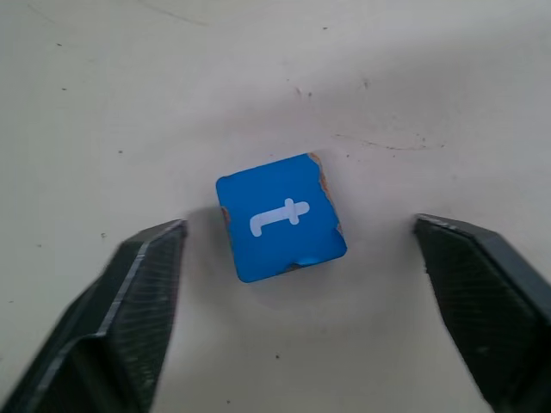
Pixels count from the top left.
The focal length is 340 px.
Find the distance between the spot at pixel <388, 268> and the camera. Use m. Around 0.099m.
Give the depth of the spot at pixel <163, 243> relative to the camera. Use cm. I'd say 8.1cm.
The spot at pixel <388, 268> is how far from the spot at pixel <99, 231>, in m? Close to 0.089m.
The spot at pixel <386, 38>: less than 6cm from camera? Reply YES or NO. NO.
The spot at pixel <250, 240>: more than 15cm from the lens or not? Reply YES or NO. NO.
